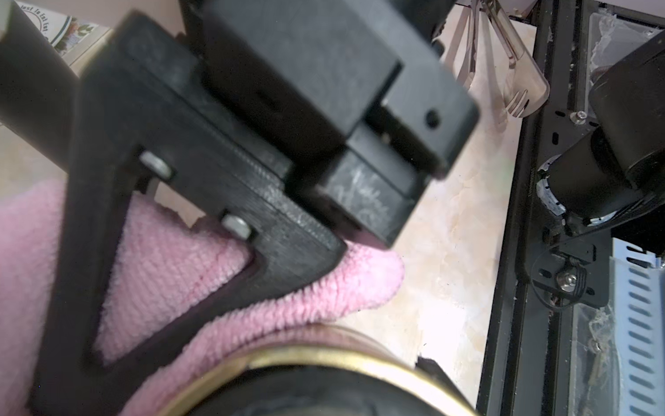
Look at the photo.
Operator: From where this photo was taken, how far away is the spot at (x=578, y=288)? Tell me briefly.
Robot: Approximately 28.1cm.
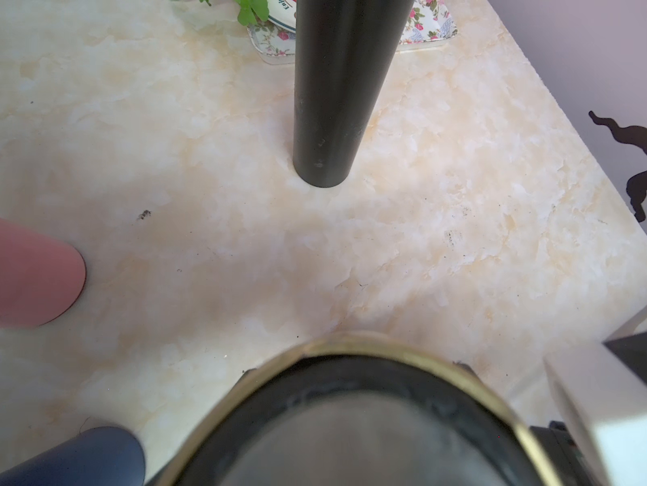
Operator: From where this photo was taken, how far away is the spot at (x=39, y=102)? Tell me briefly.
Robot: Approximately 27.9cm.
